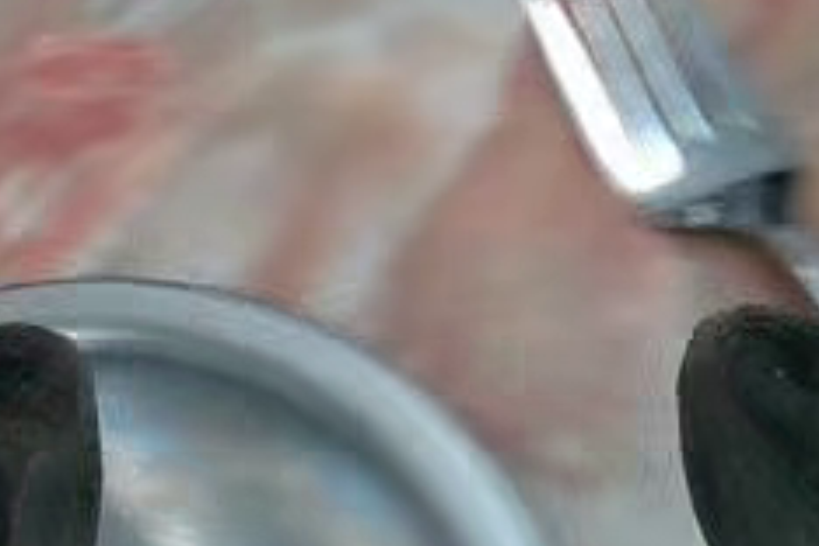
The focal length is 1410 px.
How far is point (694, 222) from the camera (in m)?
0.194
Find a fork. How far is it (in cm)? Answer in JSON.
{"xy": [663, 92], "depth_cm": 21.2}
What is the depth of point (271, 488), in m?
0.141
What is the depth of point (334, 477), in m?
0.135
